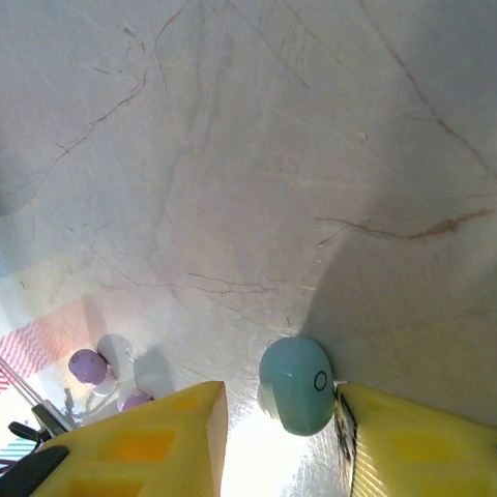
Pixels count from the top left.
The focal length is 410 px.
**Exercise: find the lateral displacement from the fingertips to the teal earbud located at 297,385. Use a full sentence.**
The off-center distance of the teal earbud located at 297,385 from the gripper centerline is 0.3 cm to the right.

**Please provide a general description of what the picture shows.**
The picture shows a scratched, greyish surface viewed from above, with two yellow gripper fingers near a small rounded teal object and small purple objects to the left.

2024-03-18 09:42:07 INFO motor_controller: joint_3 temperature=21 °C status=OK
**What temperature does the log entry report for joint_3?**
The log entry reports a temperature of 21 °C for joint_3.

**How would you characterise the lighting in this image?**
The lighting is uneven, with a bright glare near the bottom and soft shadows across the surface.

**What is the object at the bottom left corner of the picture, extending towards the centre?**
It is a yellow gripper finger with recessed openings and a black part at its edge.

